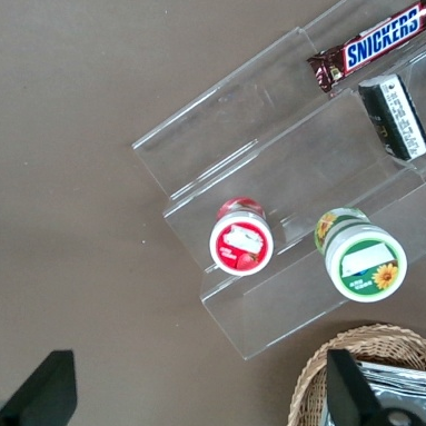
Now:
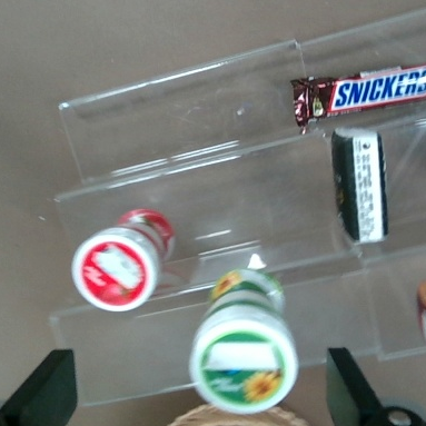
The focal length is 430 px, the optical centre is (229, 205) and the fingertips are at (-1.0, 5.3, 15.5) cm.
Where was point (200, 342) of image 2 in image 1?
[333, 261]
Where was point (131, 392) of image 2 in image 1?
[279, 334]
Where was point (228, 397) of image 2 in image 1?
[366, 291]
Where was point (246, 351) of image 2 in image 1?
[367, 254]
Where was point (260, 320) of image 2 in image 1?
[368, 230]
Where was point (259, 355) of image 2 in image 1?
[377, 253]
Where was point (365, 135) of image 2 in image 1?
[387, 78]
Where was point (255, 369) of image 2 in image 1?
[378, 265]
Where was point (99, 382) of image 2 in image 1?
[251, 336]
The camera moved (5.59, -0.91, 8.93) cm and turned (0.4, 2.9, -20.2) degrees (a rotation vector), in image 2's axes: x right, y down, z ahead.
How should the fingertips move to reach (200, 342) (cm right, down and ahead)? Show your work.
Same point in image 1: (333, 261)
Lens distortion: small
Corrected for the turn = (333, 261) rotated by (-0.4, -2.9, 20.2) degrees = (285, 292)
Shift in x = 285 - 200 = 85 px
Pixels from centre = 285 - 229 = 56 px
Depth = (focal length · move right - pixels from centre · move ahead) / shift = (430 · 5.59 - 56 · 8.93) / 85 = (2403.7 - 500.08) / 85 = 1903.62 / 85 = 22.4 cm
Right of the camera = (x - centre x) · depth / focal length = (200 - 229) · 22.4 / 430 = -1.5 cm
Down from the camera = (y - centre y) · depth / focal length = (342 - 205) · 22.4 / 430 = 7.1 cm
From the fingertips = (right, down, depth) - fingertips = (-1.5, 7.1, 22.4) - (-1.0, 5.3, 15.5) = (-0.5, 1.8, 6.9) cm
Would the fingertips close on that exact spot? no
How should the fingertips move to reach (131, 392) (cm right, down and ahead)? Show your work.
Same point in image 1: (279, 334)
Lens distortion: small
Corrected for the turn = (279, 334) rotated by (-0.4, -2.9, 20.2) degrees = (210, 343)
Shift in x = 210 - 131 = 79 px
Pixels from centre = 210 - 229 = -19 px
Depth = (focal length · move right - pixels from centre · move ahead) / shift = (430 · 5.59 - (-19) · 8.93) / 79 = (2403.7 - (-169.67)) / 79 = 2573.37 / 79 = 32.6 cm
Right of the camera = (x - centre x) · depth / focal length = (131 - 229) · 32.6 / 430 = -7.4 cm
Down from the camera = (y - centre y) · depth / focal length = (392 - 205) · 32.6 / 430 = 14.2 cm
From the fingertips = (right, down, depth) - fingertips = (-7.4, 14.2, 32.6) - (-1.0, 5.3, 15.5) = (-6.4, 8.9, 17.1) cm
Would the fingertips close on that exact spot? no
